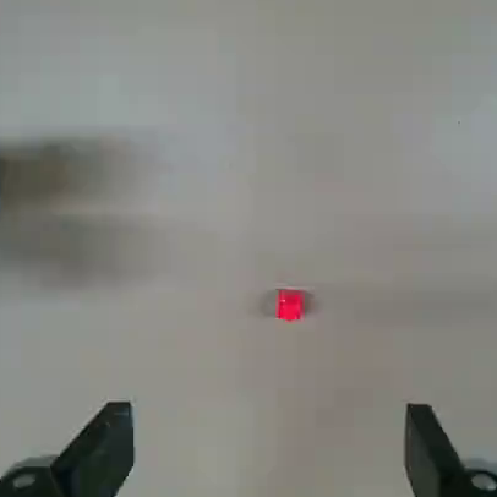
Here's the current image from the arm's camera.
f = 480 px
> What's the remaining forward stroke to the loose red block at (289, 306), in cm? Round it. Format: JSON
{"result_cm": 43}
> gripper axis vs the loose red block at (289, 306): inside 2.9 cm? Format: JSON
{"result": false}
